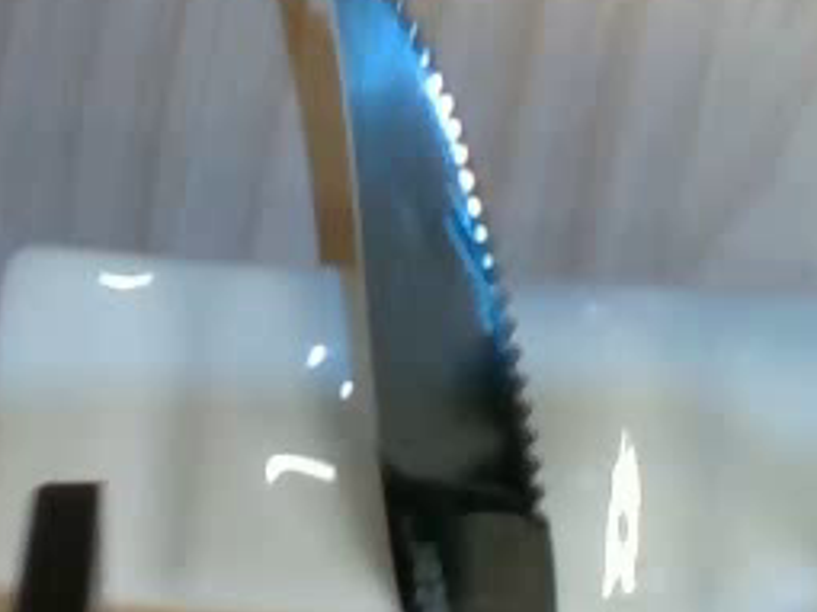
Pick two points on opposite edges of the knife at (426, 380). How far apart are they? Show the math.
True size ≈ 1.6 cm
Opposite edges: (377, 389), (516, 366)
Apparent size = √((516 − 377)² + (389 − 366)²) = 141 px
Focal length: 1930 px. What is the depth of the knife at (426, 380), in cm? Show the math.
Distance = focal length × true size ÷ apparent size = 1930 × 1.6 ÷ 141 = 21.9 cm
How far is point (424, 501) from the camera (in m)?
0.220
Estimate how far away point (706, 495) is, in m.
0.220
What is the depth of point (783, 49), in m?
0.244
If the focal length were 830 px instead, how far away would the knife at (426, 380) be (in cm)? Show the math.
Distance = focal length × true size ÷ apparent size = 830 × 1.6 ÷ 141 = 9.4 cm
